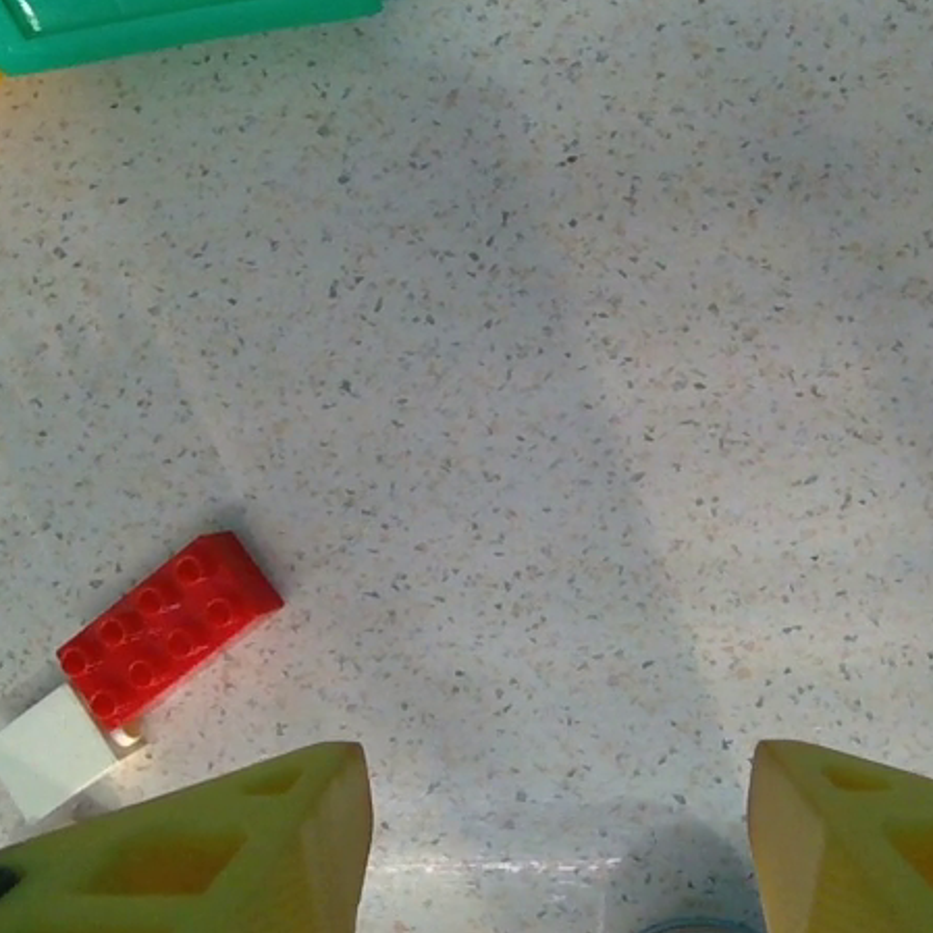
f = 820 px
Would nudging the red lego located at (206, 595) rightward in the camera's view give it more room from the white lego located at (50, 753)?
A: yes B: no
A
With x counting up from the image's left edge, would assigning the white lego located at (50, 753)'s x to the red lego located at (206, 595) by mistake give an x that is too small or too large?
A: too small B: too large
A
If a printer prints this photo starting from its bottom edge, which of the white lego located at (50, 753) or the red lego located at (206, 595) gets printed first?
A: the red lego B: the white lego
B
